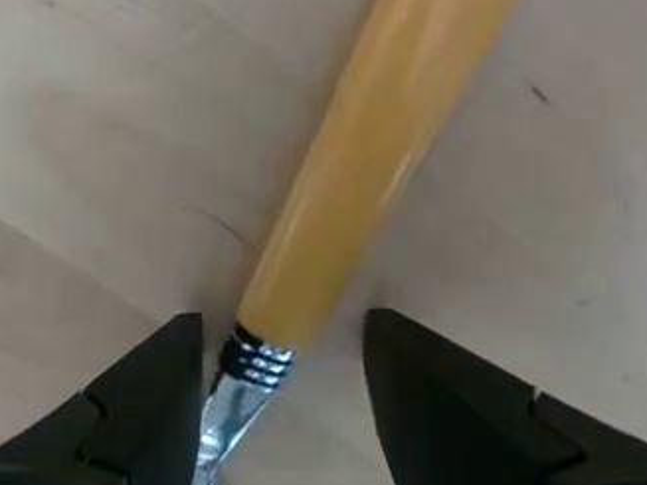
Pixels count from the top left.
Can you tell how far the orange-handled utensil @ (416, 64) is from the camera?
It's roughly 8.6 cm from the lens.
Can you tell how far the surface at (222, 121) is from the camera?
It's roughly 9.5 cm from the lens.
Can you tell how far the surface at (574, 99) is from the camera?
It's roughly 9.9 cm from the lens.
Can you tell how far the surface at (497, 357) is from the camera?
It's roughly 11.4 cm from the lens.
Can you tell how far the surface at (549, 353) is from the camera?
It's roughly 11.5 cm from the lens.
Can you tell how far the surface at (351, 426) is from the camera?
It's roughly 11.7 cm from the lens.
